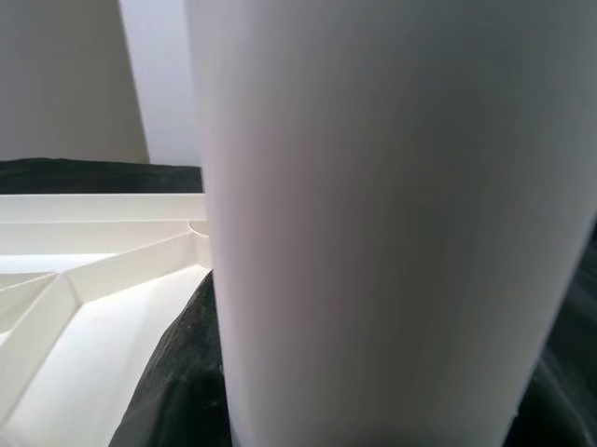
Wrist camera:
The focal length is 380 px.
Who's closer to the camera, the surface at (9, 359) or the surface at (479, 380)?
The surface at (479, 380) is nearer the lens.
